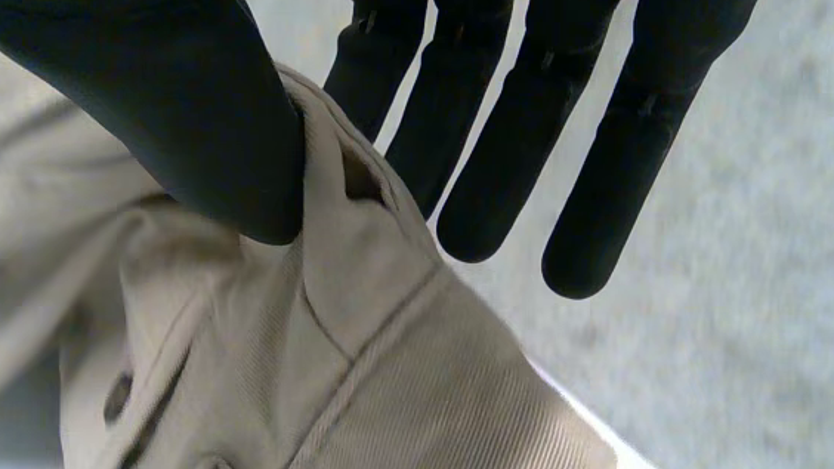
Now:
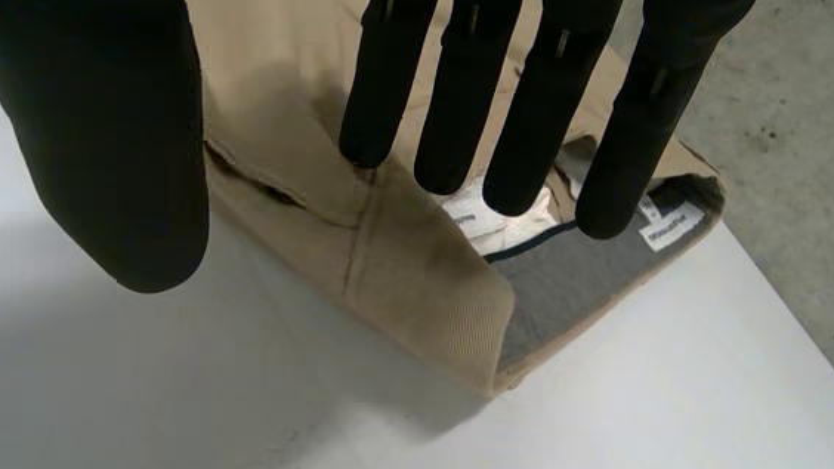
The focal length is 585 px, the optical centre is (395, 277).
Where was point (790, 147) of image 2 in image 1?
[609, 340]
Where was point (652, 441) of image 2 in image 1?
out of view
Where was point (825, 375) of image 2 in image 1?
out of view
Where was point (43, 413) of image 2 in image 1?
out of view
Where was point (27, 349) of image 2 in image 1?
out of view
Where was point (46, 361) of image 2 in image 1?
out of view
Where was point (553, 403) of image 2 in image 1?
out of view
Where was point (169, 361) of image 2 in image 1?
out of view
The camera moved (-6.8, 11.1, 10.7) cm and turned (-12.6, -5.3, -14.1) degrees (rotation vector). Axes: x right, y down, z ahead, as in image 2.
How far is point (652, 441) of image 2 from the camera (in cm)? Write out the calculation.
In image 1: out of view, so can't triangulate
Estimated depth ≈ 24.6 cm
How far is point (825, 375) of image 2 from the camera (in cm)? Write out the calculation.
In image 1: out of view, so can't triangulate
Estimated depth ≈ 49.7 cm
